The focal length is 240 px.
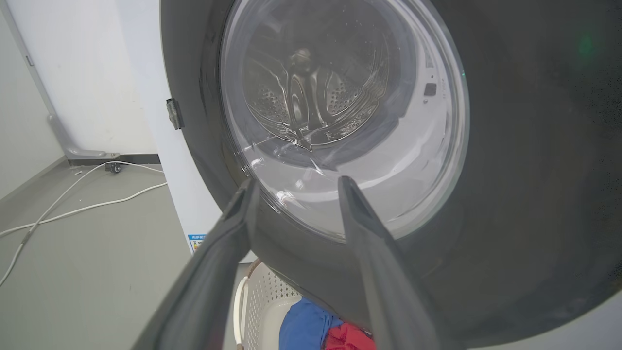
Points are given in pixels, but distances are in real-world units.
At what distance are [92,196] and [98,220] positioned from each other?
0.174m

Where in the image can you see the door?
[534, 170]

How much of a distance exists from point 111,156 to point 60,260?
50.8cm

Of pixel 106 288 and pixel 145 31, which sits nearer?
pixel 145 31

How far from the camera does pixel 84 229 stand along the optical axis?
748mm

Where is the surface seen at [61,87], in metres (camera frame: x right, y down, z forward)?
(-0.939, -0.312, 0.856)

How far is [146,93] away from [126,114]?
750mm

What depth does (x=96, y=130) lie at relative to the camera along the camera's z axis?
96.1 cm

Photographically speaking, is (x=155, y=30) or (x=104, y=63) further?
(x=104, y=63)

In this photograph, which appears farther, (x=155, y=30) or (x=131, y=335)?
(x=131, y=335)

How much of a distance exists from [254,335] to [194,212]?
282 mm

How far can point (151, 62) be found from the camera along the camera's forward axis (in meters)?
0.350

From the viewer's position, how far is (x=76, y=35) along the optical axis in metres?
0.769

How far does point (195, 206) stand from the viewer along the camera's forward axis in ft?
1.676

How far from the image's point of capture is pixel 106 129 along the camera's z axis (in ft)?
3.173

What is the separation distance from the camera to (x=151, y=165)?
1079mm

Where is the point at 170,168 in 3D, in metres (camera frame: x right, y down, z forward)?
(-0.267, -0.002, 0.456)

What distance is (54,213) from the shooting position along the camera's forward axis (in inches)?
31.49
